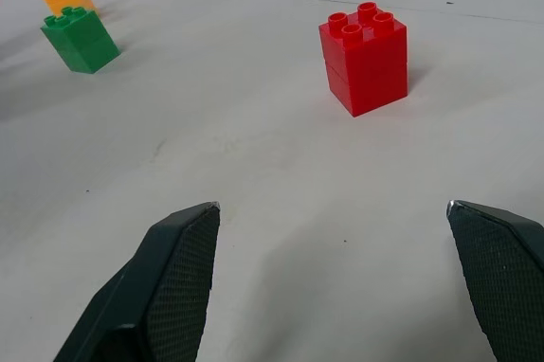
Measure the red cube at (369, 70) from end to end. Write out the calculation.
Physical span ~ 4.5 cm
Edges: (358, 7), (377, 108)
Span in the image = sqrt((377 - 358)**2 + (108 - 7)**2) = 103 px
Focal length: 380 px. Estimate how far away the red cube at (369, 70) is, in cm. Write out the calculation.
Depth = focal length * physical span / span in the image = 380 * 4.5 / 103 = 16.6 cm
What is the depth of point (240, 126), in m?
0.188
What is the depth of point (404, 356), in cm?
9.6
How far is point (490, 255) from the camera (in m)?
0.081
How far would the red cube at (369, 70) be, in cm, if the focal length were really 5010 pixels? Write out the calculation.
Depth = focal length * physical span / span in the image = 5010 * 4.5 / 103 = 218.9 cm
